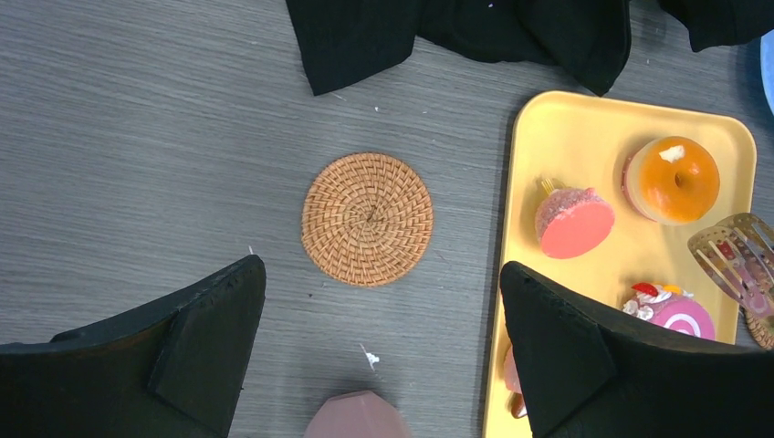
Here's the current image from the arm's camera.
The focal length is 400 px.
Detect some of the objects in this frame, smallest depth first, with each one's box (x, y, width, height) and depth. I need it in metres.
- black cloth: [287, 0, 487, 95], 0.264 m
- pink plastic object: [536, 188, 79, 71], 0.274 m
- slotted metal spatula: [688, 213, 86, 115], 0.288 m
- round woven coaster: [302, 153, 132, 134], 0.289 m
- orange toy donut: [622, 137, 98, 88], 0.298 m
- pink toy cupcake: [622, 283, 94, 57], 0.300 m
- yellow tray: [484, 91, 273, 347], 0.316 m

